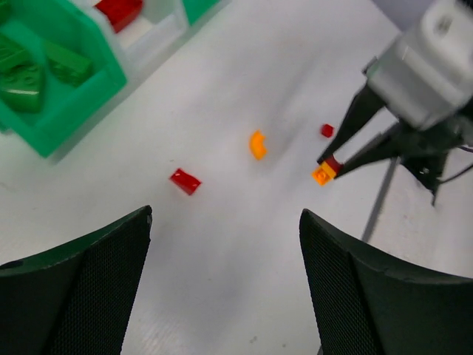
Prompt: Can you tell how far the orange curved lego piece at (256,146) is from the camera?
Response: About 38.6 cm

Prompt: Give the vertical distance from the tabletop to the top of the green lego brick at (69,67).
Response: About 3.4 cm

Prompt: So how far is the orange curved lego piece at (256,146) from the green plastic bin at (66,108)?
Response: About 22.2 cm

